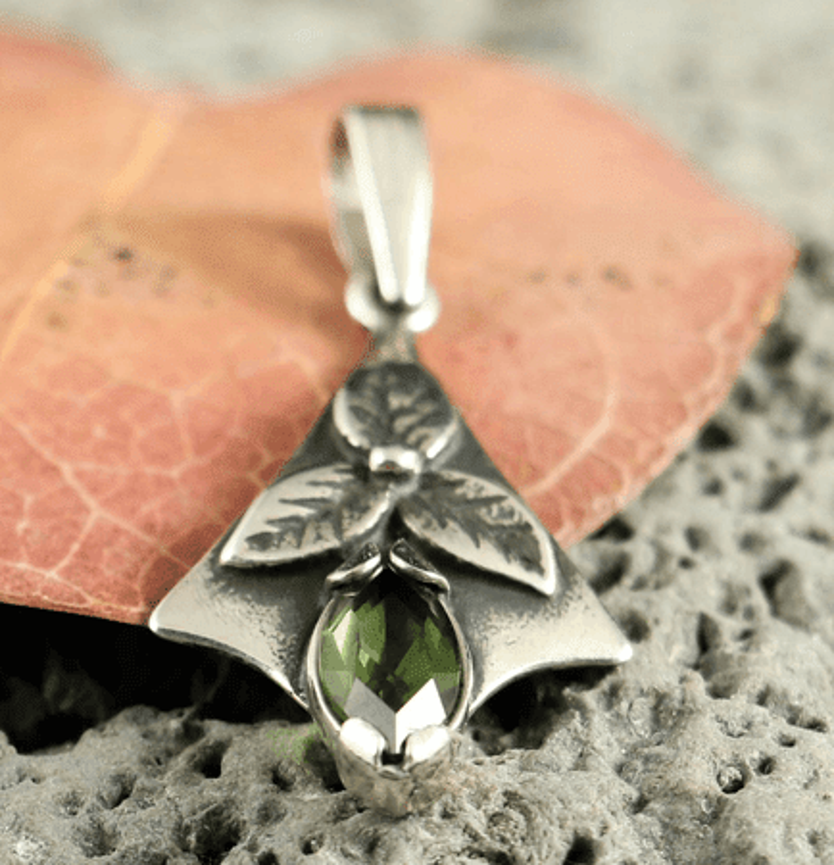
**At what distance from the camera does the silver leaf motif at (x=308, y=516) appear, in centimeters?**
6.7 centimetres.

**What would a ruler say the pendant loop is, lengthwise, in centimeters?**
1.3 centimetres.

**the pendant loop how wide
Use centimeters.**
0.6 centimetres.

**What is the maximum extent of the bezel setting, in centimeters?**
1.1 centimetres.

**please estimate depth for the moldavite stone
Use centimeters.**
6.2 centimetres.

